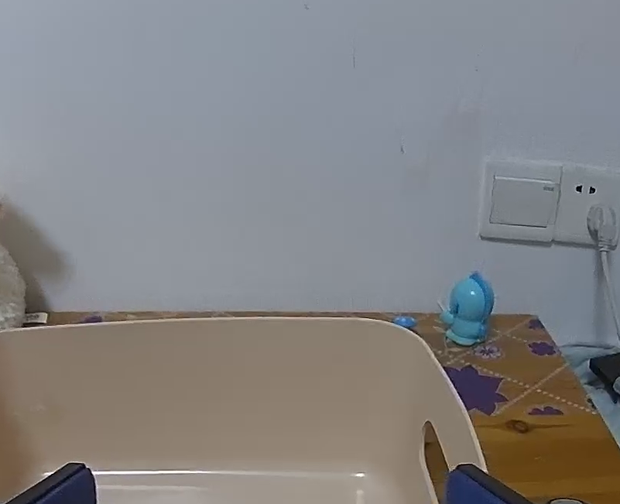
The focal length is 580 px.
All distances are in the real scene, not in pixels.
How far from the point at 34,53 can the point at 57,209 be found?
17.7 cm

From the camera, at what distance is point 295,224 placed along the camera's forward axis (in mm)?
607

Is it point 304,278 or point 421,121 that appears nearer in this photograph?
point 421,121

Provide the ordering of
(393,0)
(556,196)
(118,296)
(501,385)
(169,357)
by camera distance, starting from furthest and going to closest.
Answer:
(118,296), (556,196), (393,0), (501,385), (169,357)

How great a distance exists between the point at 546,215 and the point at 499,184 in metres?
0.065

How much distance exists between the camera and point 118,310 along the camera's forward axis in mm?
643

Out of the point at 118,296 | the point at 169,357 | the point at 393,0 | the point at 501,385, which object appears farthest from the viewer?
the point at 118,296

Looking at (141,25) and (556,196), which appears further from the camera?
(556,196)

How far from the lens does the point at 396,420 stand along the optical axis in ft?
1.131

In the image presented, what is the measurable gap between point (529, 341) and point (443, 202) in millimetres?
171

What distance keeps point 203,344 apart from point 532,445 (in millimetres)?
263

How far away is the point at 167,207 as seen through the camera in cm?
60.1

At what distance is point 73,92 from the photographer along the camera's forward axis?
557mm

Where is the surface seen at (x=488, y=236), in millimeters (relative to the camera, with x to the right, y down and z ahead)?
(192, -20, 604)

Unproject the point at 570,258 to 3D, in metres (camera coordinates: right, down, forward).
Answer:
(0.296, 0.000, 0.614)

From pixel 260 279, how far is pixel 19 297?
0.270 m

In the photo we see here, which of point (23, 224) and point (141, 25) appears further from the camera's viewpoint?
point (23, 224)

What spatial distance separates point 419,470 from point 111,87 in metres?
0.469

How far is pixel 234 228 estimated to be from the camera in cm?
61.0

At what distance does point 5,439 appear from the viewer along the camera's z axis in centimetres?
34.3

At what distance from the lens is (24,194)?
1.951 feet

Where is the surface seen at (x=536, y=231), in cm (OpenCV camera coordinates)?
(24.7, -2.7, 59.9)

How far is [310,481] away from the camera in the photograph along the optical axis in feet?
1.201
